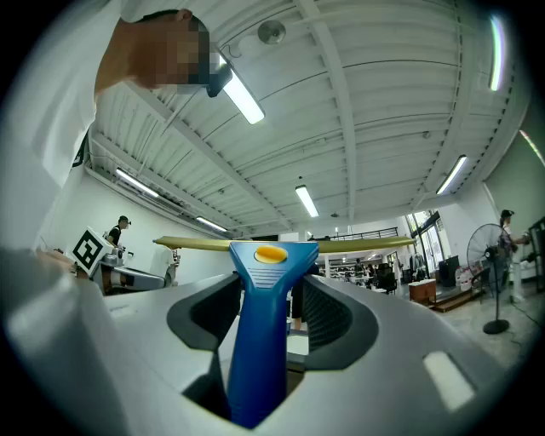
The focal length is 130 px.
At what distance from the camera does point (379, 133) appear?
Its depth is about 129.9 centimeters.
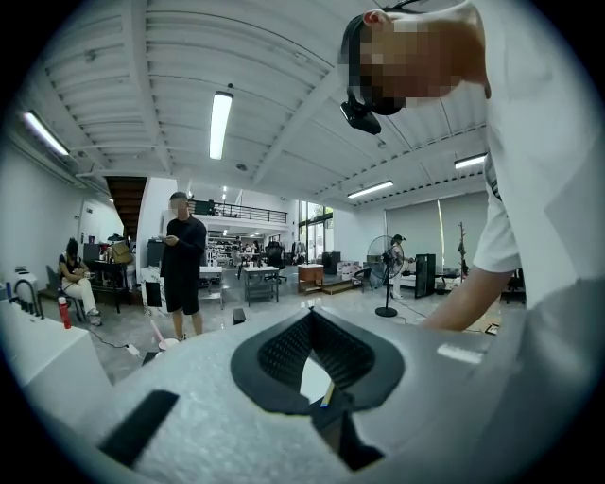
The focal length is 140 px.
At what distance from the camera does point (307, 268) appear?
Its depth is about 346.7 centimeters.
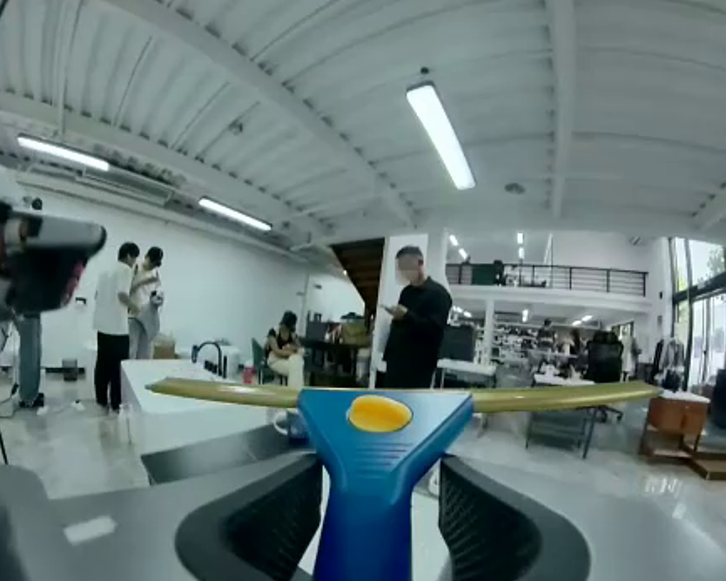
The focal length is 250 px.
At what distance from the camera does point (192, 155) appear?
Its depth is about 272.3 centimeters.
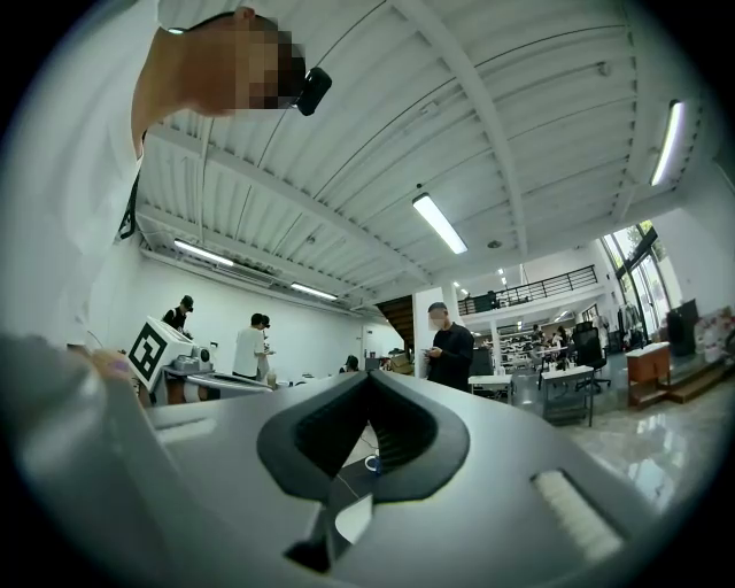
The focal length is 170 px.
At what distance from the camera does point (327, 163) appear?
Its depth is about 149.2 centimeters.
